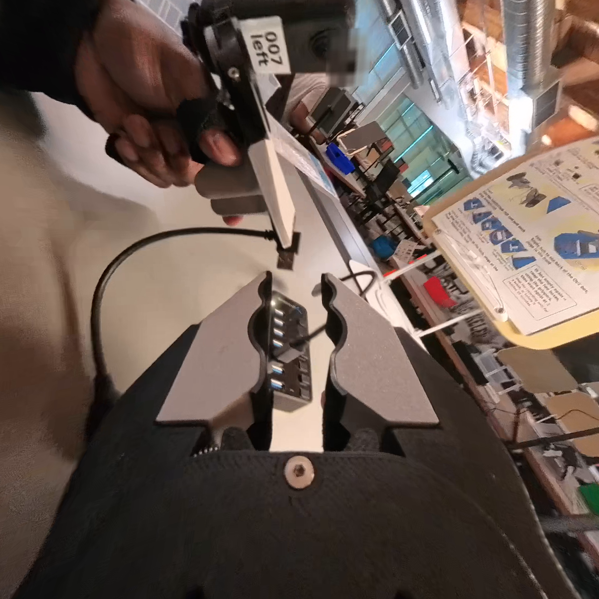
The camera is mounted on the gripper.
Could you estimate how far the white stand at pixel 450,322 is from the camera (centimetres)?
48.8 centimetres.
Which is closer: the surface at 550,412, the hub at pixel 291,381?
The hub at pixel 291,381.
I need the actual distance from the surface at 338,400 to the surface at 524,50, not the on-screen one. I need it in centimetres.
445.0 centimetres.
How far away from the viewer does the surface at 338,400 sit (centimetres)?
7.2 centimetres.
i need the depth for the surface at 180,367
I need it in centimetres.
7.8 centimetres.
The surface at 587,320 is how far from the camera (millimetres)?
375 millimetres.
